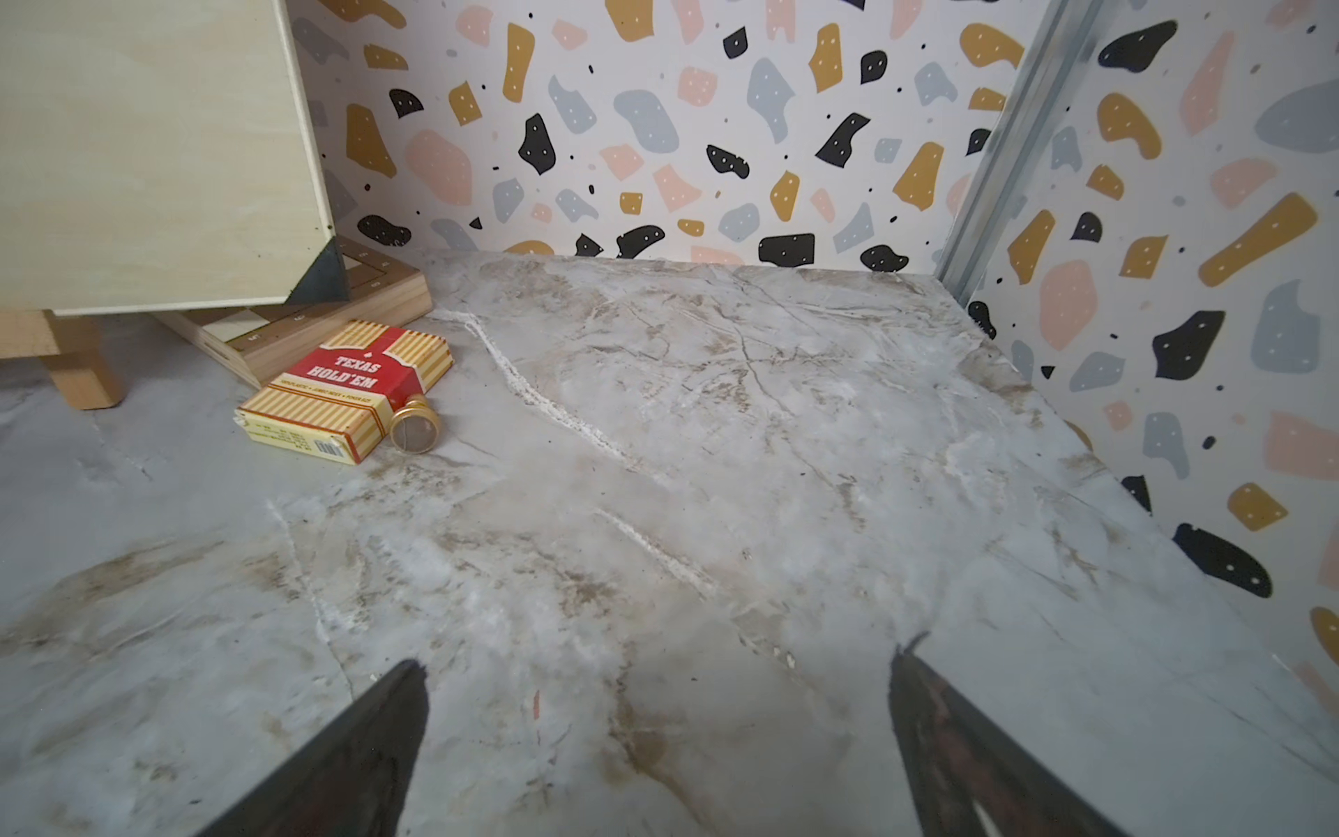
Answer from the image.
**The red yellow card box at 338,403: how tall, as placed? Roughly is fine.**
about 20 millimetres

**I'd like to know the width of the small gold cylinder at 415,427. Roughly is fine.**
about 26 millimetres

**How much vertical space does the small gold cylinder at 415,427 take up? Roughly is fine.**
about 24 millimetres

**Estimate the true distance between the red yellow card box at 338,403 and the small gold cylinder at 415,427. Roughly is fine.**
about 46 millimetres

